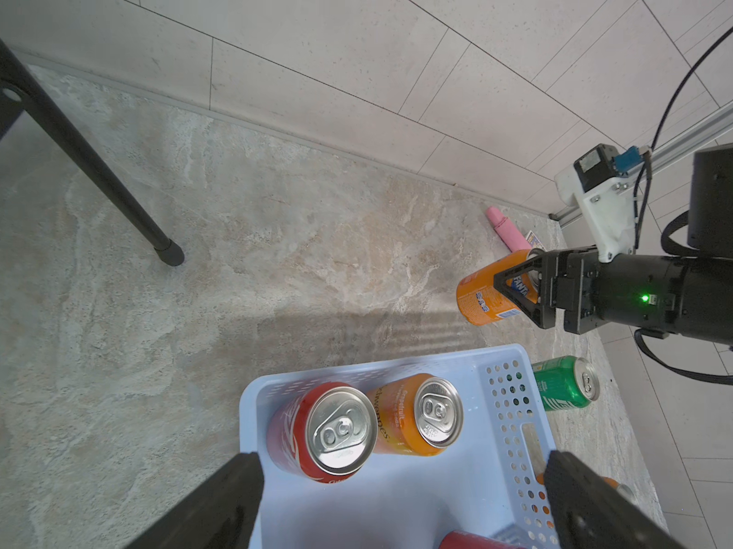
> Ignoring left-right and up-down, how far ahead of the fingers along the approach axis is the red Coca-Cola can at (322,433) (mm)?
79 millimetres
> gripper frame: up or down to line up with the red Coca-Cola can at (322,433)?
Down
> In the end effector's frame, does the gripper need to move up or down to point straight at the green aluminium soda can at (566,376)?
Down
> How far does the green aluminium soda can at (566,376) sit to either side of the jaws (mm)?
Right: 204 millimetres
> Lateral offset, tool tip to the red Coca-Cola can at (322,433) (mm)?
Left: 55 millimetres
